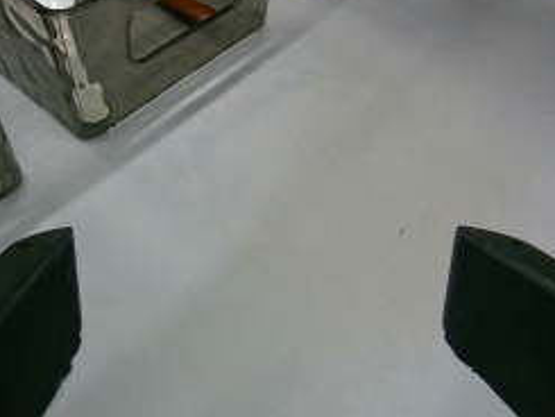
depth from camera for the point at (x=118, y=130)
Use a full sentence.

Relative to the camera, the point at (x=118, y=130) sits at a depth of 257 millimetres.

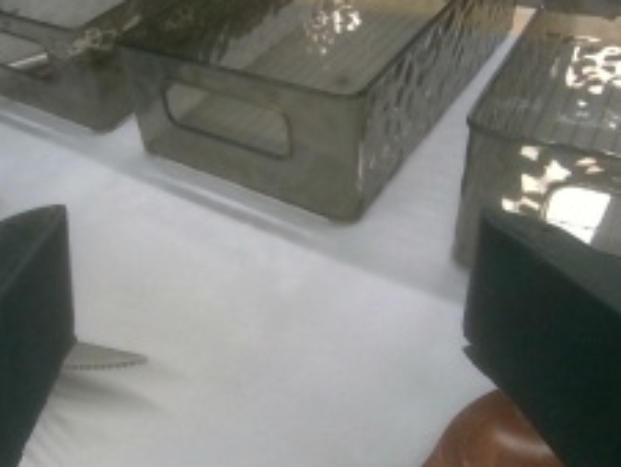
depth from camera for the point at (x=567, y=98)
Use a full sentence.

Relative to the camera, the point at (x=567, y=98) sits at a depth of 399 millimetres.

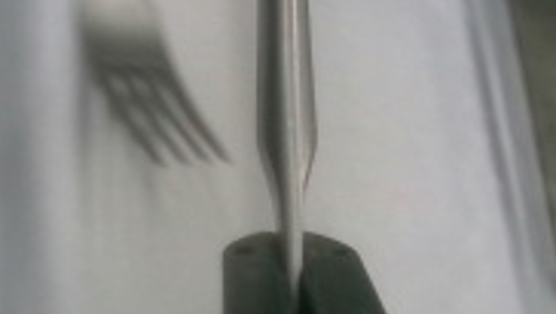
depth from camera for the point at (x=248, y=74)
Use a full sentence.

Relative to the camera, the point at (x=248, y=74) sits at a depth of 194 millimetres.

